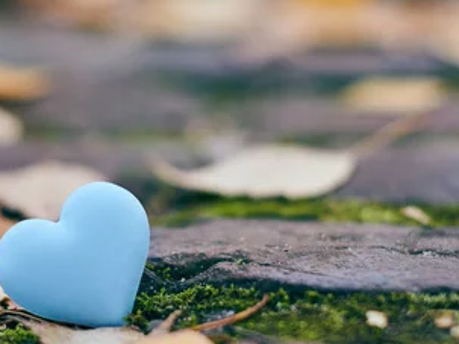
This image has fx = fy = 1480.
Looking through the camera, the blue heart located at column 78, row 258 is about 39.2cm away.
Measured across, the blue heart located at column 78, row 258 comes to 4.2cm.
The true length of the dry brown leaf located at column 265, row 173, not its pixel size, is 6.5cm.
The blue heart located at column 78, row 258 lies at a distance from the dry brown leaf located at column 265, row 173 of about 11.0cm.
